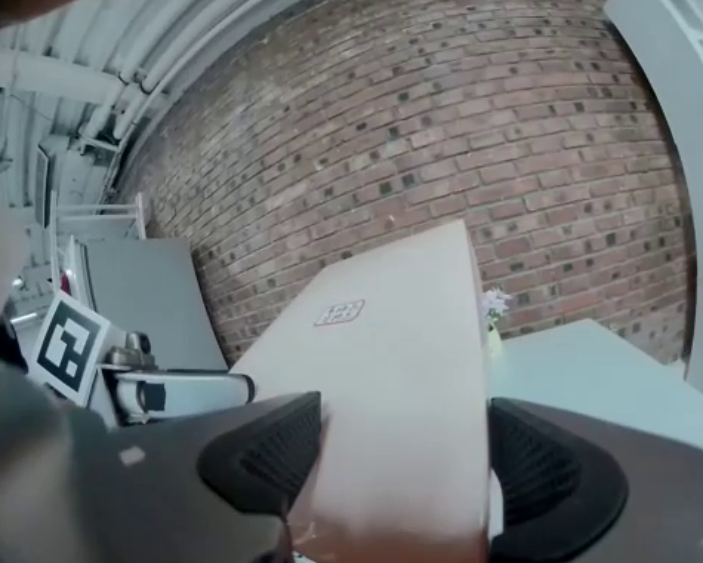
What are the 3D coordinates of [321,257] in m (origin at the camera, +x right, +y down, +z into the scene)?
(-0.107, -0.087, 0.811)

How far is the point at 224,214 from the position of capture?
984 mm

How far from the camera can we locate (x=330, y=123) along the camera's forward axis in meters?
0.72

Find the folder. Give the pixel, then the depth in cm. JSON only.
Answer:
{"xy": [400, 347], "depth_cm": 10.4}

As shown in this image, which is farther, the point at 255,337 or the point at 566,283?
the point at 255,337

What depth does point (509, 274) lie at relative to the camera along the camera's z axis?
568mm

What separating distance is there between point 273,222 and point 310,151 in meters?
0.30

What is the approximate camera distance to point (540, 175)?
484 millimetres

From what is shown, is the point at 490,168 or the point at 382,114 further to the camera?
the point at 382,114

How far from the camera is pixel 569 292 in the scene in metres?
0.49

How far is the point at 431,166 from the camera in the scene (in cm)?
61.8

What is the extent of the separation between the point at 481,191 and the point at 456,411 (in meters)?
0.69

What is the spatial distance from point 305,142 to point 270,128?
0.687ft

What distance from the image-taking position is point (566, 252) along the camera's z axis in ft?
1.58

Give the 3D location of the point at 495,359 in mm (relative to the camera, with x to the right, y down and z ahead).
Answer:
(385, 216, 506)

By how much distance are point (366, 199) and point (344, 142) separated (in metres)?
0.22

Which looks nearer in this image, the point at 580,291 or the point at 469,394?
the point at 469,394

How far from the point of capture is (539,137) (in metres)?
0.46
